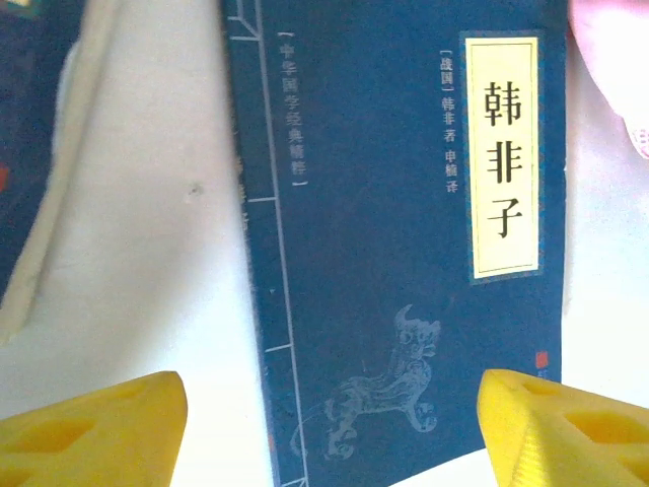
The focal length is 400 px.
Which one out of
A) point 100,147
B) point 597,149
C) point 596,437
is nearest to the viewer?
point 596,437

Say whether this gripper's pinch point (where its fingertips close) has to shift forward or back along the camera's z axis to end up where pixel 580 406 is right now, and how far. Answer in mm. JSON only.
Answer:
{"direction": "back", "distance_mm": 22}

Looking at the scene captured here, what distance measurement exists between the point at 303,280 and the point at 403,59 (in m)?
0.086

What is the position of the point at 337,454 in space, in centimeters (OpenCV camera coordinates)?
(0.4, 7.7, 14.5)

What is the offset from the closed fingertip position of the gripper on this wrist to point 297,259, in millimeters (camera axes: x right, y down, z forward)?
(-11, -30, 38)

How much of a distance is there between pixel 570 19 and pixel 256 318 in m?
0.183

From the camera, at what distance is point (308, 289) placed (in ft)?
0.440

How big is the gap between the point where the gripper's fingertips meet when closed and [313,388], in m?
0.048

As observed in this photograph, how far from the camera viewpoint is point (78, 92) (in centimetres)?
10.7

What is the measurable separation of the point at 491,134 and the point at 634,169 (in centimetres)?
11.8

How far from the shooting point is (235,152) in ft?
0.420

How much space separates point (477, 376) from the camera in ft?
0.553

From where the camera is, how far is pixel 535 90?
0.168 metres

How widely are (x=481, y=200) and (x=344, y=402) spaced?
95 mm

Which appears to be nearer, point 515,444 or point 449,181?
point 515,444

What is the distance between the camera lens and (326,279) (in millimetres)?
136

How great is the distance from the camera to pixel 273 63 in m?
0.123

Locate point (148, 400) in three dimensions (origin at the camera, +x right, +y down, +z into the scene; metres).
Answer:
(-0.035, 0.031, 0.078)

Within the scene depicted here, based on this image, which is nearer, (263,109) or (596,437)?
(596,437)

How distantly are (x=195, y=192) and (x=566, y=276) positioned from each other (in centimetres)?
18.2

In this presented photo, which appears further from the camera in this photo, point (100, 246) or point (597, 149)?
point (597, 149)

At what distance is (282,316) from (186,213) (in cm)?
4.5

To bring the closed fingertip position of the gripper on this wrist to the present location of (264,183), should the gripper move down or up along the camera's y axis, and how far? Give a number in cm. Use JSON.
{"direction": "up", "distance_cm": 5.4}

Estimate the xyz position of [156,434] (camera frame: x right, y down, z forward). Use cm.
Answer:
(-3.4, 3.9, 8.0)

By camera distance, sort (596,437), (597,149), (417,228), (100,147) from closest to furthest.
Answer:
(596,437) < (100,147) < (417,228) < (597,149)

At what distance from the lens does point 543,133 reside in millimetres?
172

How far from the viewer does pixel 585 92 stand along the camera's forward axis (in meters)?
0.196
